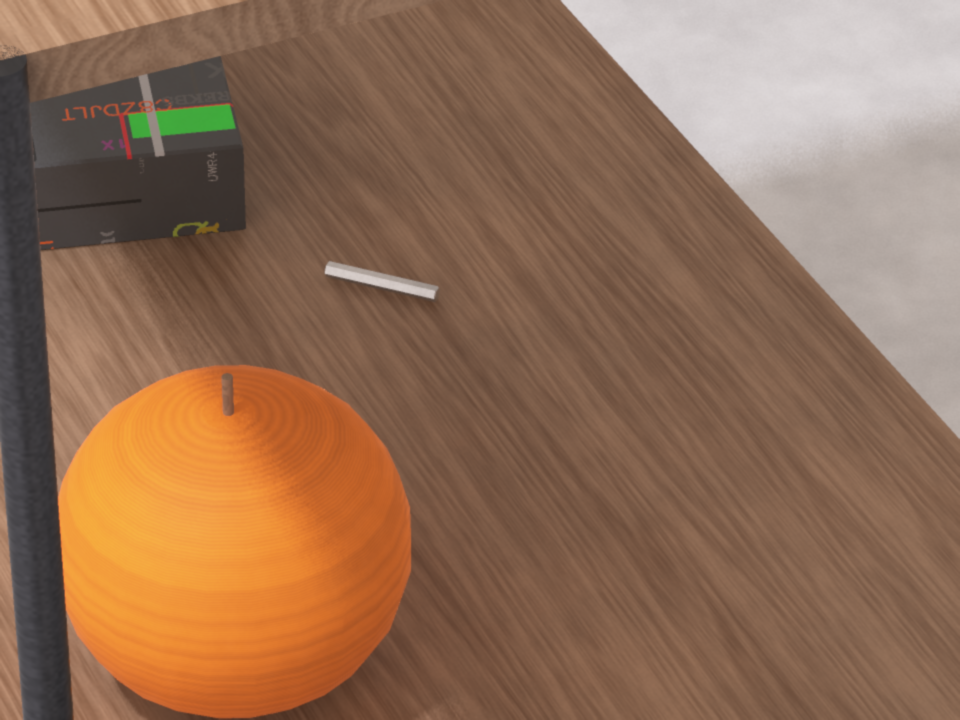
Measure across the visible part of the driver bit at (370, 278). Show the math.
Physical size ≈ 3.2 cm
Edge pixels: (325, 268), (438, 294)
Apparent size = √((438 − 325)² + (294 − 268)²) = 116 px
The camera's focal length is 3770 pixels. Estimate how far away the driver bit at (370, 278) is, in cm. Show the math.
Depth = focal length × physical size / apparent size = 3770 × 3.2 / 116 = 104.0 cm
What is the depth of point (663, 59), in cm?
160.4
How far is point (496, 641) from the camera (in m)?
0.892
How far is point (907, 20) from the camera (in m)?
1.630
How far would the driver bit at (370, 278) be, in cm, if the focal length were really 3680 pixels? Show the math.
Depth = focal length × physical size / apparent size = 3680 × 3.2 / 116 = 101.5 cm
